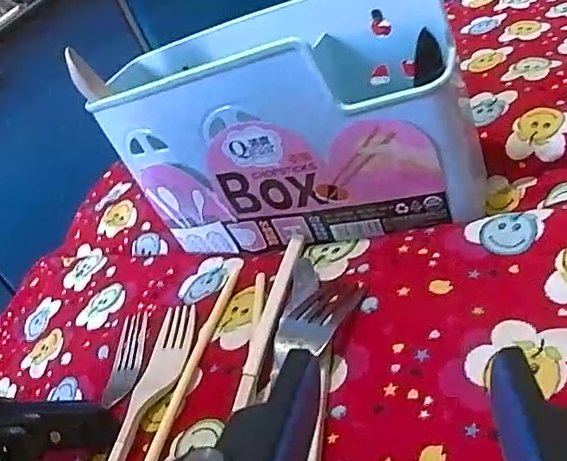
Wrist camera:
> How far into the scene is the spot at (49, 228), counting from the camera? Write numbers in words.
seventy-five centimetres
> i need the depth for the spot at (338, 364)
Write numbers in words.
twenty centimetres
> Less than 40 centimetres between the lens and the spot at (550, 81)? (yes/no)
yes
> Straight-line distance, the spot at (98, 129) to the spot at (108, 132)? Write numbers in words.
fifty-one centimetres
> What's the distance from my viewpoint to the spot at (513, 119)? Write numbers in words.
twenty-seven centimetres
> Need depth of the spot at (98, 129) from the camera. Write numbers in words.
seventy-four centimetres
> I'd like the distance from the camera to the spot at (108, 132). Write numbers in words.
twenty-eight centimetres
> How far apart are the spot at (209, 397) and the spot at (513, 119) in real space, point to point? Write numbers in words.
twenty-two centimetres
